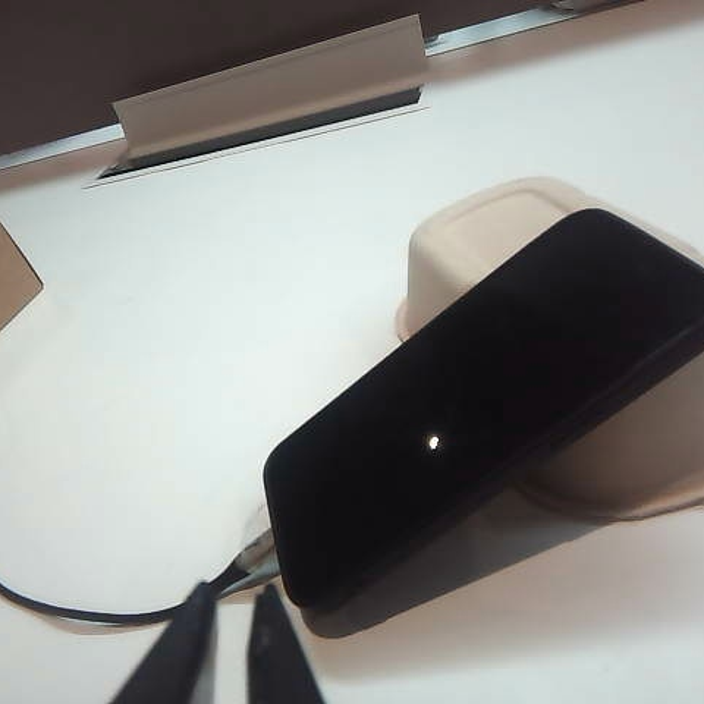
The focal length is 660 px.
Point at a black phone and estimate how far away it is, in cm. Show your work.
Pixel: (593, 314)
Endpoints: (274, 535), (679, 252)
Size in the image = √((679 - 274)² + (535 - 252)²) = 494 px
True size ≈ 16.0 cm
Distance from the camera = focal length × true size / size in the image = 660 × 16.0 / 494 = 21.4 cm
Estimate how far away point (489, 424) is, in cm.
20.7
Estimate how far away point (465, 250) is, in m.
0.293
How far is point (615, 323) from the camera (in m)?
0.202
